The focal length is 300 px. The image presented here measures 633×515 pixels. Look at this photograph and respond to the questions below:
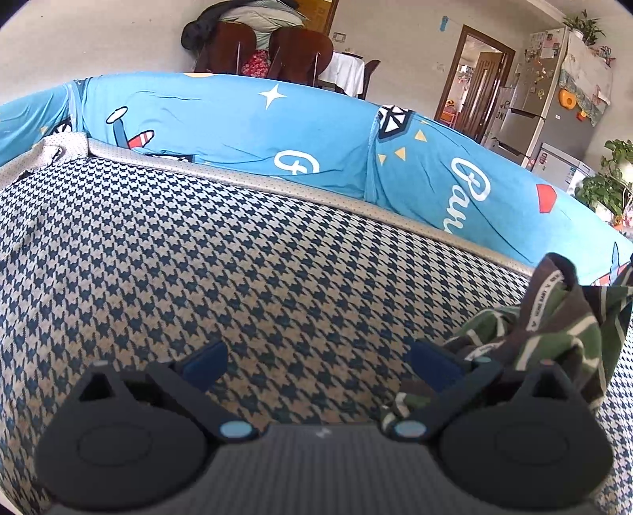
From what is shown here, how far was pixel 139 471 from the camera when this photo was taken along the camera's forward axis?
0.04 m

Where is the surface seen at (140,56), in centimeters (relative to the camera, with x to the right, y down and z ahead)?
(-88.1, -104.6, 91.9)

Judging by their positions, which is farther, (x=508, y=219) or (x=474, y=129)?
(x=474, y=129)

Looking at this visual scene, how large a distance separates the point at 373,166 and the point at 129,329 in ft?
1.33

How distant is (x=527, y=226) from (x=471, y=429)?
1.751ft

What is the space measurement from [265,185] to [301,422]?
0.36m

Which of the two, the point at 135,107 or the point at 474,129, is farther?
the point at 474,129

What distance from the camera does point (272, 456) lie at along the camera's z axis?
0.169ft

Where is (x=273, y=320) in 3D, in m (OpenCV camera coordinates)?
(-0.045, 0.043, 0.266)

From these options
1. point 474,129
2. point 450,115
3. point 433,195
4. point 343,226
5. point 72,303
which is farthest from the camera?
point 450,115

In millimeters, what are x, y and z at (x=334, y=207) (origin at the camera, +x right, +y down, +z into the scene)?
(18, -103, 452)

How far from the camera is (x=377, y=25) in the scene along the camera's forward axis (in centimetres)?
284.3

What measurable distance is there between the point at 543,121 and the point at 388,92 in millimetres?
2379

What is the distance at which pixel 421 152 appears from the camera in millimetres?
431

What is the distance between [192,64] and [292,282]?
1838 mm

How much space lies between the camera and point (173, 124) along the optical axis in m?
0.45

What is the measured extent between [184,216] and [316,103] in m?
0.28

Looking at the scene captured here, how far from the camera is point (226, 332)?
9.53 inches

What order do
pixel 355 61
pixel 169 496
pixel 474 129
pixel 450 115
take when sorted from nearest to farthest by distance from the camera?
pixel 169 496
pixel 355 61
pixel 474 129
pixel 450 115

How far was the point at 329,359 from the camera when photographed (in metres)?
0.25

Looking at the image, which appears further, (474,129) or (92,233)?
(474,129)

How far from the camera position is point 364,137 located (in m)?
0.43

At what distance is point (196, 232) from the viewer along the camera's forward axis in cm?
33.4
